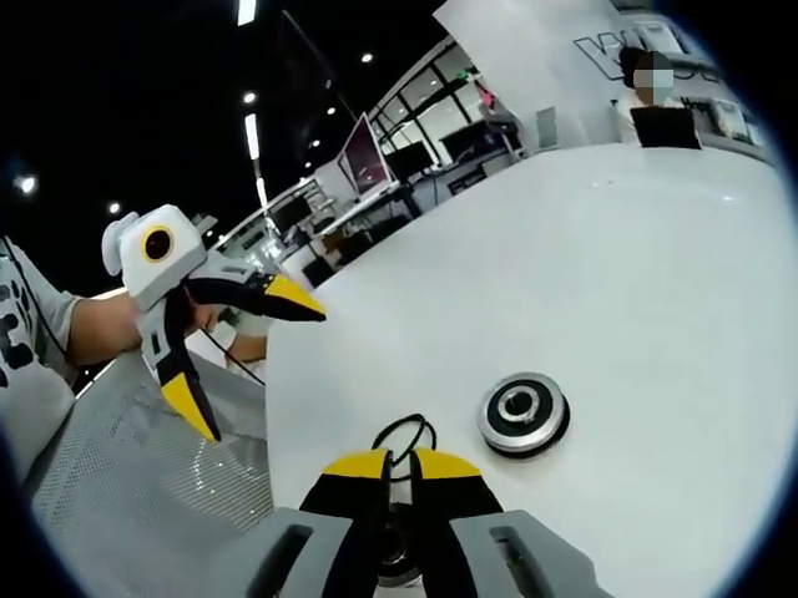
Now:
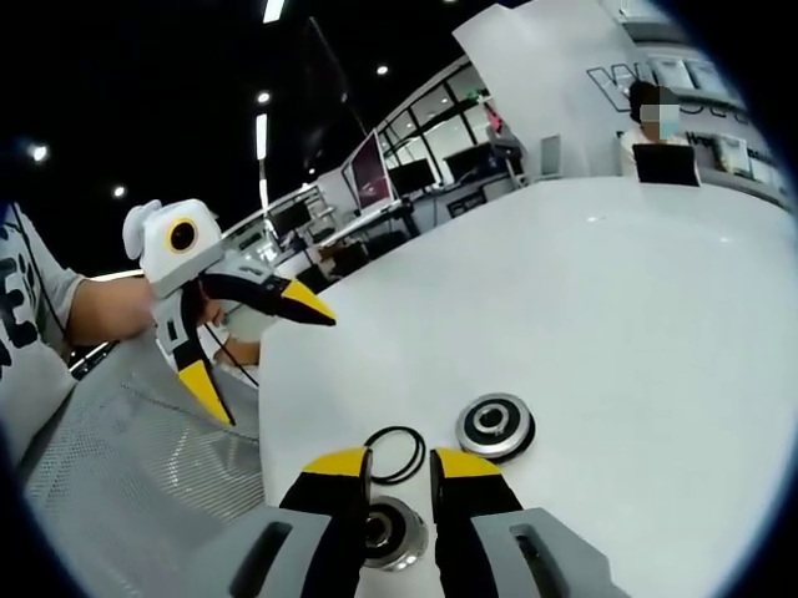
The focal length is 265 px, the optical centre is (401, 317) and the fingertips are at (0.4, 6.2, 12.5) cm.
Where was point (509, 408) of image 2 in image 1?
[538, 389]
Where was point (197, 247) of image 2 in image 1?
[174, 254]
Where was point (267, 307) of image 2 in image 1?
[254, 306]
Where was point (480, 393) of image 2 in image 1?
[502, 374]
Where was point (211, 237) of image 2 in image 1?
[188, 242]
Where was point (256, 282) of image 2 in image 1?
[239, 281]
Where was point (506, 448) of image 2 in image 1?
[539, 439]
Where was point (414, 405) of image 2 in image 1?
[430, 393]
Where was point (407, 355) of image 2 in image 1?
[417, 339]
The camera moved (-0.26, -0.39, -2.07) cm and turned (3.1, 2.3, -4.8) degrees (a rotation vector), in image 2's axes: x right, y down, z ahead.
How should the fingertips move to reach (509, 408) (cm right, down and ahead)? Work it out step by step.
Match in image 1: (538, 389)
Lens distortion: too large to triangulate
Estimated depth ≈ 13.1 cm
Right of the camera ≈ 5.9 cm
Down from the camera ≈ 5.0 cm
From the fingertips = (right, down, depth) − fingertips = (5.9, 5.0, 13.1) − (0.4, 6.2, 12.5) = (5.5, -1.2, 0.6) cm
Would the fingertips close on that exact spot? no
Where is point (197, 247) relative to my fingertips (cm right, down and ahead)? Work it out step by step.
Match in image 1: (174, 254)
Lens distortion: too large to triangulate
Estimated depth ≈ 16.2 cm
Right of the camera ≈ -16.5 cm
Down from the camera ≈ -5.7 cm
From the fingertips = (right, down, depth) − fingertips = (-16.5, -5.7, 16.2) − (0.4, 6.2, 12.5) = (-16.9, -11.9, 3.7) cm
Would the fingertips close on that exact spot? no
